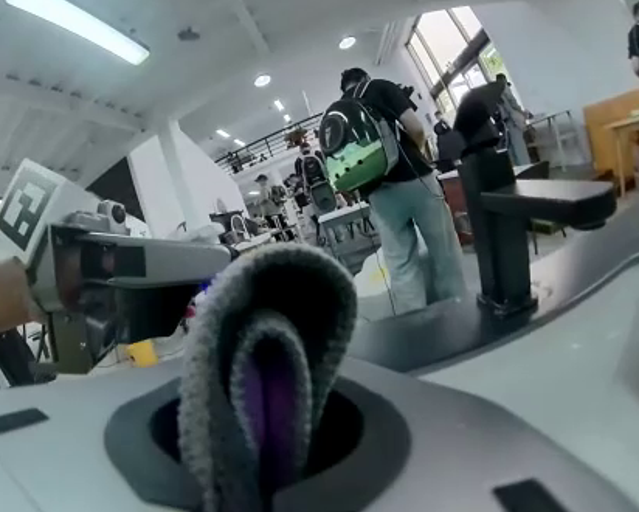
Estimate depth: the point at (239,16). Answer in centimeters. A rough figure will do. 137 cm
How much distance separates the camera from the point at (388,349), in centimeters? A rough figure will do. 25 cm
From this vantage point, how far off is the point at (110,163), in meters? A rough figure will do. 2.48 m
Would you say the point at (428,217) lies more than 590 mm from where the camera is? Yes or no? yes
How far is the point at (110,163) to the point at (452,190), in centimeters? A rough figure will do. 451 cm
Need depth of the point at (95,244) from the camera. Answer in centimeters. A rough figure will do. 10 cm
